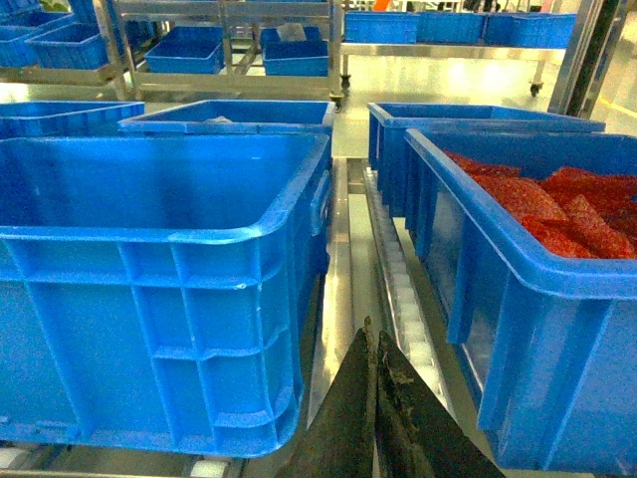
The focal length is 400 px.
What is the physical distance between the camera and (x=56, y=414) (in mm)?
271

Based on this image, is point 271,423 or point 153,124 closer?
point 271,423

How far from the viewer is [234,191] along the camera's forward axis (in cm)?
52.8

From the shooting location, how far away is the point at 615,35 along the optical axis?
0.77 meters

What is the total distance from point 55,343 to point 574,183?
60.5cm

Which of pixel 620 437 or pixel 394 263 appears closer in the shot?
pixel 620 437

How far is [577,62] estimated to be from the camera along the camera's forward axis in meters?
0.81

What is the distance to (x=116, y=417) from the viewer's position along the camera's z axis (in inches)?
10.54

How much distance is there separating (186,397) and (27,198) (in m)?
0.47

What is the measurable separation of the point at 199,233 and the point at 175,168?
1.200 ft

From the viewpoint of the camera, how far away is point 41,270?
218mm

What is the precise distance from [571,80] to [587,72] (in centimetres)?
2.9

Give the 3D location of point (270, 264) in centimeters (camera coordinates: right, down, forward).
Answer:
(-3.0, 1.0, 22.0)

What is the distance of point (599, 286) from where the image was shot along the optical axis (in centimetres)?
19.2

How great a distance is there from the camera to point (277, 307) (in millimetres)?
246

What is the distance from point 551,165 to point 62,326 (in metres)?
0.67

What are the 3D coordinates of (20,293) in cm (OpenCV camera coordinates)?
(-17.3, 2.6, 22.6)

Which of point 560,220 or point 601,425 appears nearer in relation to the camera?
point 601,425

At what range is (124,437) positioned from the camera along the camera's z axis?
270 millimetres

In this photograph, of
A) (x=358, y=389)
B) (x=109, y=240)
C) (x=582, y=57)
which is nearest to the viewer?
(x=358, y=389)

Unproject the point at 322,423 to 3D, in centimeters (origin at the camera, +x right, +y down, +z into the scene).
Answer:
(0.0, 3.0, 6.7)

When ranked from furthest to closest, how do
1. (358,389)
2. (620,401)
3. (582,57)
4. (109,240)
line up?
(582,57) → (620,401) → (109,240) → (358,389)

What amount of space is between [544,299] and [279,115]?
926 millimetres
